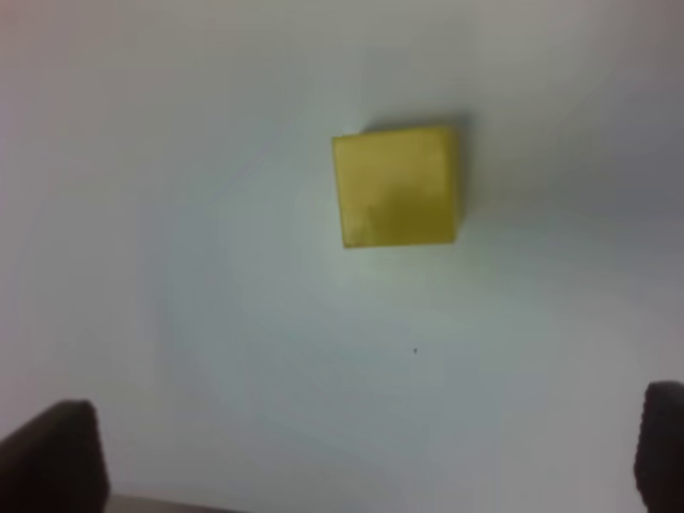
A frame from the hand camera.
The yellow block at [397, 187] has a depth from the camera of 0.238 metres.
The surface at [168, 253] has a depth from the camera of 0.310 metres.
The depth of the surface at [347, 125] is 0.285 metres.
